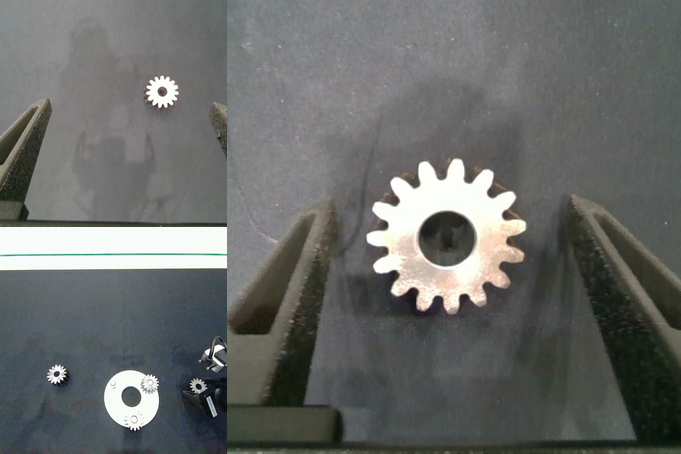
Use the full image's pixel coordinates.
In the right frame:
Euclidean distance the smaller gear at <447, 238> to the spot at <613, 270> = 50 millimetres.
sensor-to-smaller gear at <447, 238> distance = 127 millimetres.
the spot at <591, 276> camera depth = 109 millimetres.
